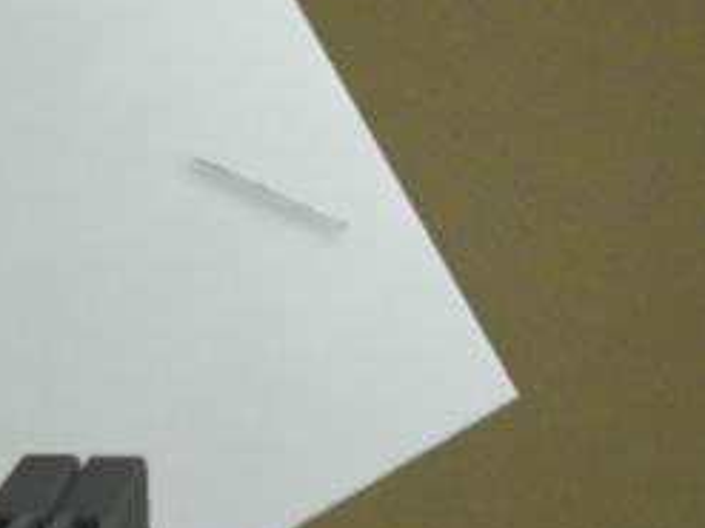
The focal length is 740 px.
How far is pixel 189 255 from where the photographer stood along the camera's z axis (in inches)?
13.27

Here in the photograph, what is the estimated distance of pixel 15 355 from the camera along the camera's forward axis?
0.316 m

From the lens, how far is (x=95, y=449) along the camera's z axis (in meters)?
0.316

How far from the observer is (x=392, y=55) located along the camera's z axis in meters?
1.297

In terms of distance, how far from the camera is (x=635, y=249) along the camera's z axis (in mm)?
1319

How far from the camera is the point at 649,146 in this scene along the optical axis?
1.357 metres

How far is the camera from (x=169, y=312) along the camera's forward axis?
0.331 meters
